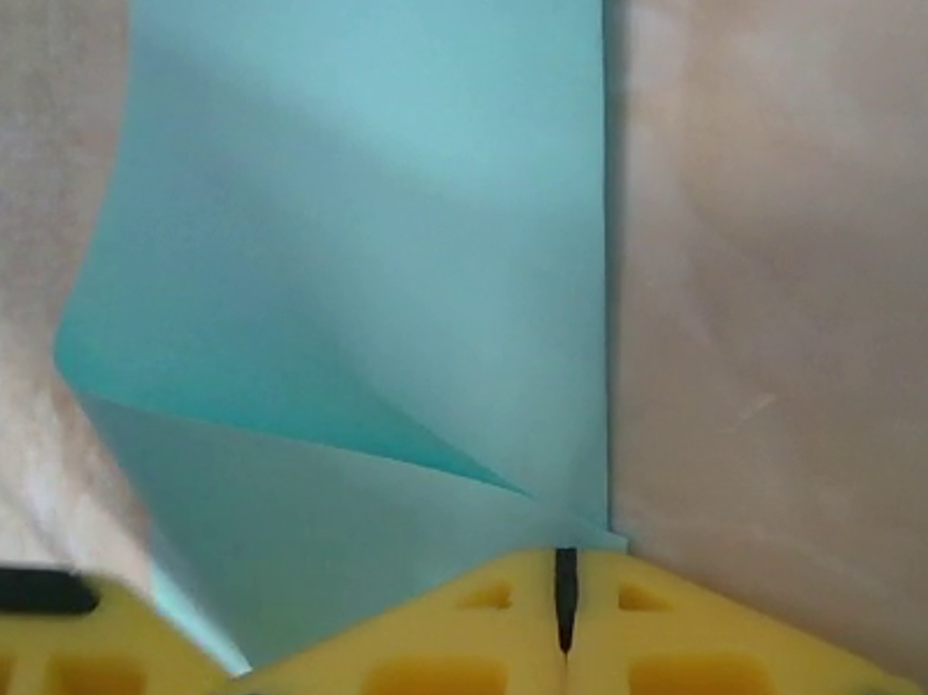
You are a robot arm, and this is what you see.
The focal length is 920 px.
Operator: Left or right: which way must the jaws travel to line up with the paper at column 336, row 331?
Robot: Left.
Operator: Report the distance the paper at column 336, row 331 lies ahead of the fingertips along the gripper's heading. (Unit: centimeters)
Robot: Approximately 2.8cm.
